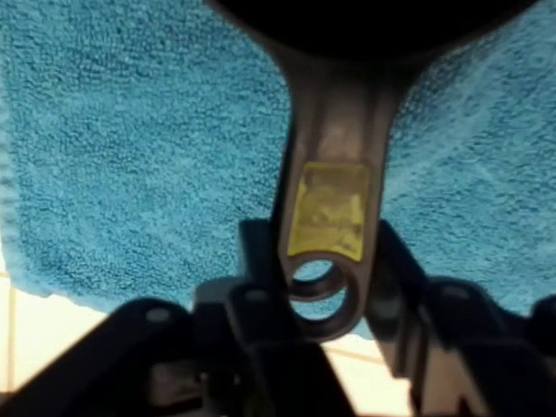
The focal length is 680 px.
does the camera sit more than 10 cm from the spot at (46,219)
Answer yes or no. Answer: Yes.
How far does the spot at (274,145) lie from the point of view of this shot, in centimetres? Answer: It's roughly 22.5 cm from the lens.
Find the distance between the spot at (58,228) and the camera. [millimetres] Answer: Roughly 255 mm.
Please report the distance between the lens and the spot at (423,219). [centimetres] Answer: It's 24.6 cm away.
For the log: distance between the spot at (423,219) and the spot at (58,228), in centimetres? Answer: Approximately 13.4 cm.
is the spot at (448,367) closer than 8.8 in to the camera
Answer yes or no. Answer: Yes.
